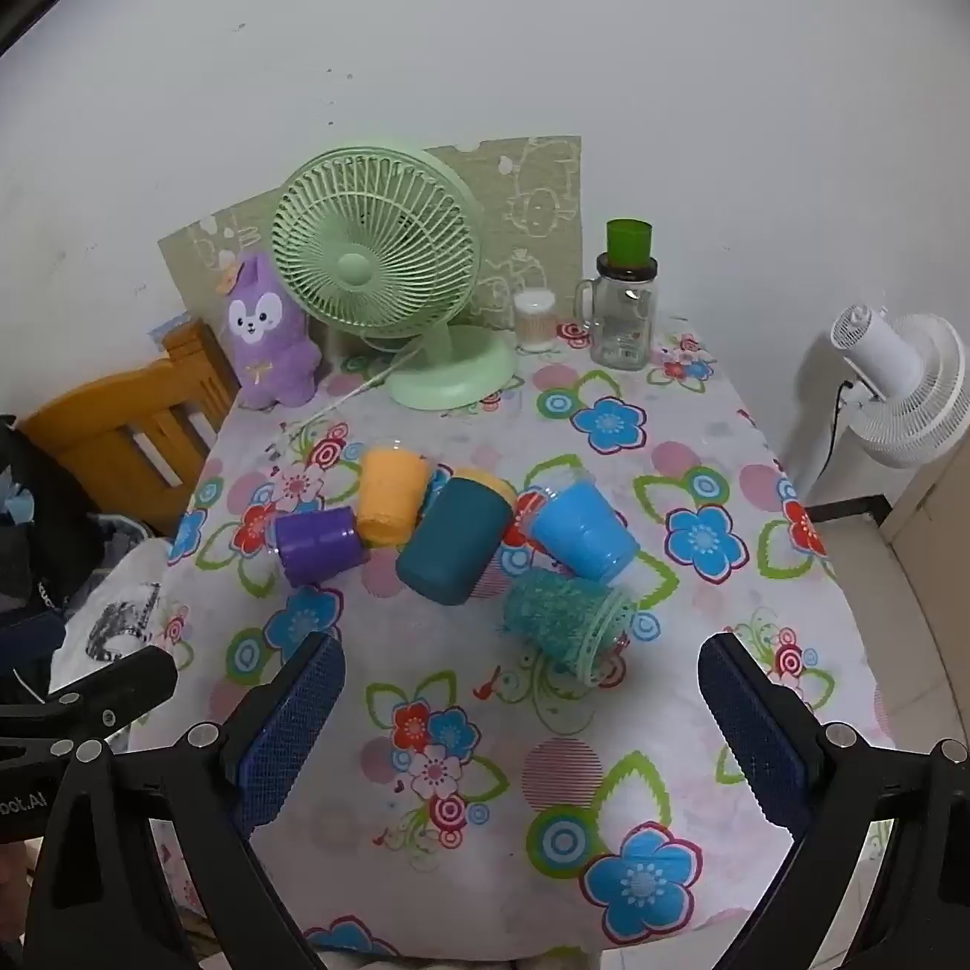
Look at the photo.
> If a robot told to pick up whichever of the white floor fan at pixel column 904, row 381 or the purple plush toy is on the left grabbed the wrong one, which did it grab?
The white floor fan.
> Which vertical rule-of-thirds line is the purple cup at pixel column 316, row 545 farther from: left or right?
Right.
> If the image is split into two equal columns numbered 0 and 1 from the left, which holds the purple cup at pixel column 316, row 545, column 1 or column 0?
Column 0.
> If a banner gradually covered the image from the top down, which of the green cap at pixel column 630, row 242 or the purple cup at pixel column 316, row 545 would be hidden first?
The green cap.
> If you number the objects in this photo along a horizontal line so that the dark teal cup at pixel column 454, row 542 gets a smaller number than the white floor fan at pixel column 904, row 381, do you start counting from the left or right?
Left.
> Sweeping your eyes across the image from right to left, which do you reach first, the orange cup at pixel column 391, row 495 or the light blue cup at pixel column 583, row 532?
The light blue cup.
